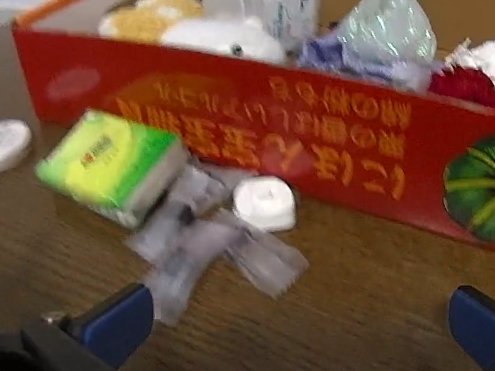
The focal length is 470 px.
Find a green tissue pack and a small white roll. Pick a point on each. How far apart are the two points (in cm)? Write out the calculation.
Green tissue pack: pixel (111, 166), depth ≈ 20.7 cm
Small white roll: pixel (265, 204), depth ≈ 21.1 cm
Gap in the image plane ≈ 7.5 cm
Depth gap = 21.1 - 20.7 = 0.4 cm
Distance = √(gap in the image plane² + depth gap²) = √(7.5² + 0.4²) = 7.5 cm
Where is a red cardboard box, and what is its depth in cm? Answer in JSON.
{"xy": [365, 134], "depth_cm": 18.9}
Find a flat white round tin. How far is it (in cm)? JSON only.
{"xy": [2, 145], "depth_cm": 24.2}
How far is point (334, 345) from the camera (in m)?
0.166
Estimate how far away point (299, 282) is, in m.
0.189
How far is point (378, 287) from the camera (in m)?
0.187
